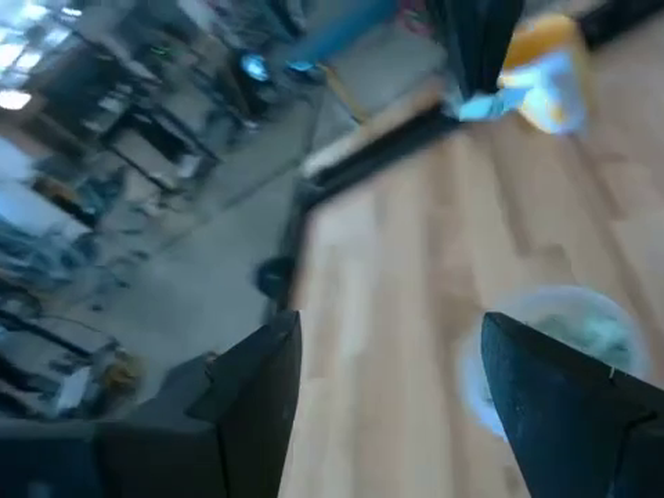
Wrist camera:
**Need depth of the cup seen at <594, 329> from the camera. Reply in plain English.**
10.1 inches or so.

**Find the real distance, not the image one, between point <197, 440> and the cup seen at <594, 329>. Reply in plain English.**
Roughly 10.5 inches in a straight line.

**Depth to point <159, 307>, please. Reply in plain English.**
129.4 inches, roughly.

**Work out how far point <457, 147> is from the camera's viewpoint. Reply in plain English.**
I'd say 23.8 inches.

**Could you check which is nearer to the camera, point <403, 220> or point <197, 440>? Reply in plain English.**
Point <197, 440>, I think.

